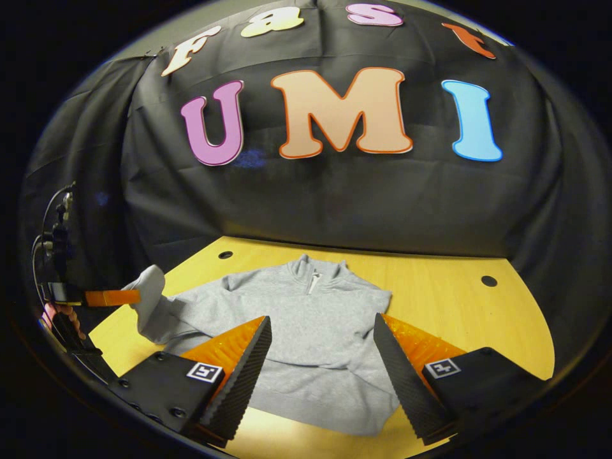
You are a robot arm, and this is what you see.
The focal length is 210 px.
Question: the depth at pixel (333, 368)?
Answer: 25.2 cm.

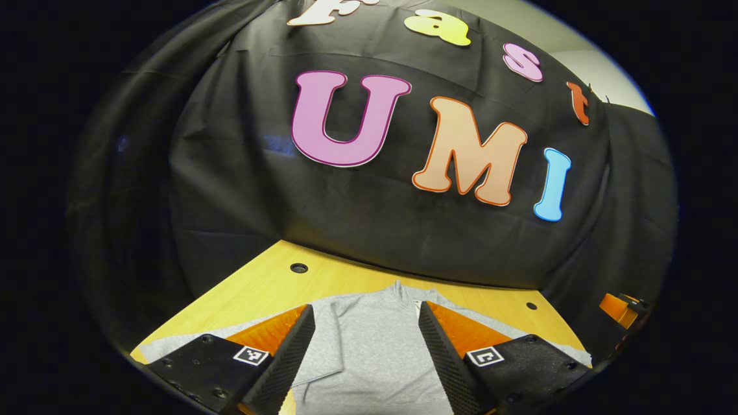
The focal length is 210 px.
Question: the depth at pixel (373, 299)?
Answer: 45.3 cm.

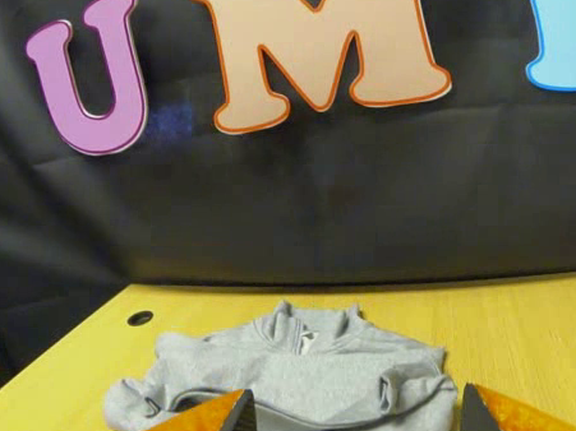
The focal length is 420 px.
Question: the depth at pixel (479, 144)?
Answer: 54.0 cm.

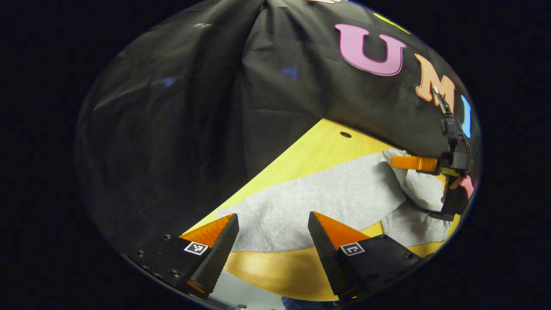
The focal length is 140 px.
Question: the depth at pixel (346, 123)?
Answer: 56.8 cm.

